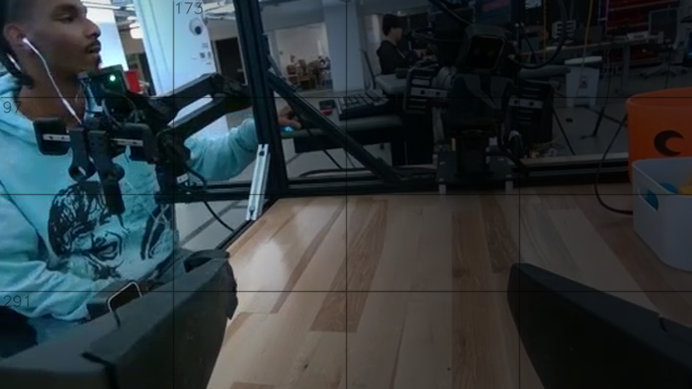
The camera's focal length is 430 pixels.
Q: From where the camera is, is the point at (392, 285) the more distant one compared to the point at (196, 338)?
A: Yes
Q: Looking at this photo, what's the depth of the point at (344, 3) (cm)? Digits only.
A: 418.5
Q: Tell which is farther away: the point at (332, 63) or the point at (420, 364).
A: point at (332, 63)
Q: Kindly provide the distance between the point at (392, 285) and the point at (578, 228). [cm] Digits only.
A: 26.2
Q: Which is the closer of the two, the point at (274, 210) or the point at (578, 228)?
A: point at (578, 228)
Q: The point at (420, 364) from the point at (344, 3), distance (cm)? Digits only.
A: 432.3
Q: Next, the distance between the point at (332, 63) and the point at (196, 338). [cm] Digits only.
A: 442.5
